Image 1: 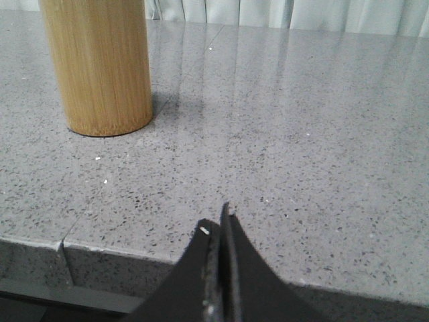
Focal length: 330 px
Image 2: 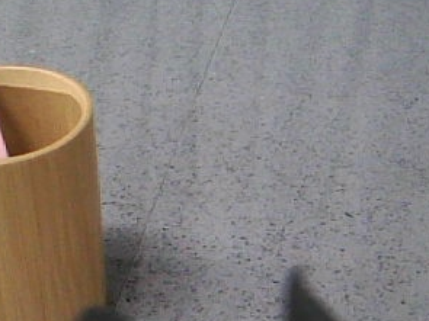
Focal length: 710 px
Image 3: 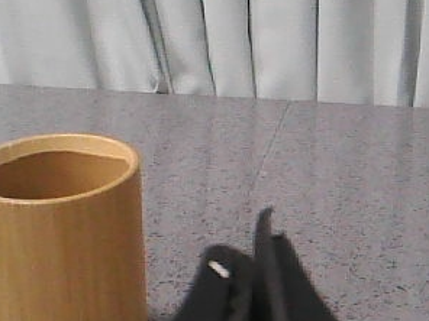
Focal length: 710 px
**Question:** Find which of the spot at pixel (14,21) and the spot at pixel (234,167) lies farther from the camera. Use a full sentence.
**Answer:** Between the spot at pixel (14,21) and the spot at pixel (234,167), the object deeper in the scene is the spot at pixel (14,21).

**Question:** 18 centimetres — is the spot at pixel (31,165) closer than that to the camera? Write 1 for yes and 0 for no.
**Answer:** 0

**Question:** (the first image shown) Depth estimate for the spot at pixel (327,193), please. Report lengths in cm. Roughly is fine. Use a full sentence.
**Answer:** Measured from the camera, the spot at pixel (327,193) is 23 centimetres away.

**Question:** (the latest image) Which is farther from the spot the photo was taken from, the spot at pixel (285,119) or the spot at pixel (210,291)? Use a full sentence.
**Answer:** Of the spot at pixel (285,119) and the spot at pixel (210,291), the more remote from the camera is the spot at pixel (285,119).

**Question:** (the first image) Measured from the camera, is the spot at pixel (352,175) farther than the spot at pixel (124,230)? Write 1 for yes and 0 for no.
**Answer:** 1

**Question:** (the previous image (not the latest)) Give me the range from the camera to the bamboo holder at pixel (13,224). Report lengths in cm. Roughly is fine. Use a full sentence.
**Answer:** Measured from the camera, the bamboo holder at pixel (13,224) is 30 centimetres away.

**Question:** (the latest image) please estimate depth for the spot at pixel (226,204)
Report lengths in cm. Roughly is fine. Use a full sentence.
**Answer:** Looking through the camera, the spot at pixel (226,204) is about 58 centimetres away.

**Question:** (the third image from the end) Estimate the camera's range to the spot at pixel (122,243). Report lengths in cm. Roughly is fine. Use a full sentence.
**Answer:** The spot at pixel (122,243) has a depth from the camera of 19 centimetres.

